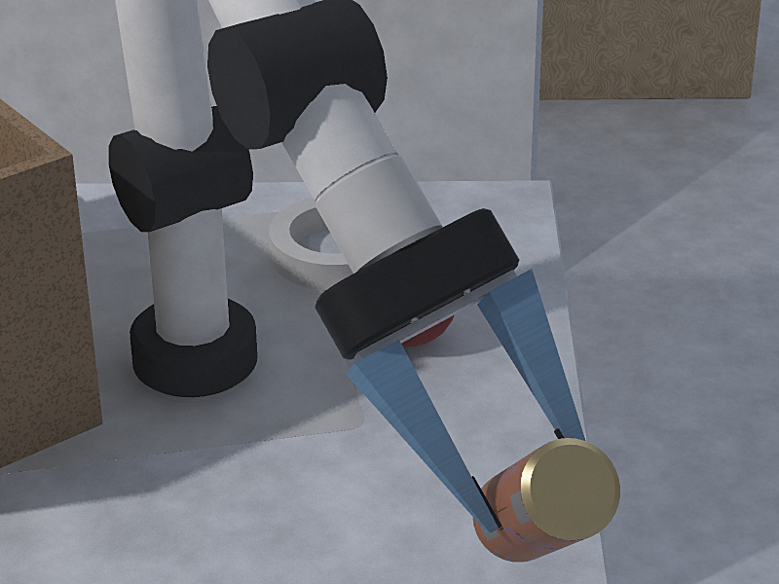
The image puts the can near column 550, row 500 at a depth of 0.98 m.
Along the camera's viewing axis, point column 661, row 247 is 3.31 m out.
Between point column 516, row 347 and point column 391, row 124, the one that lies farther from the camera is point column 391, row 124.
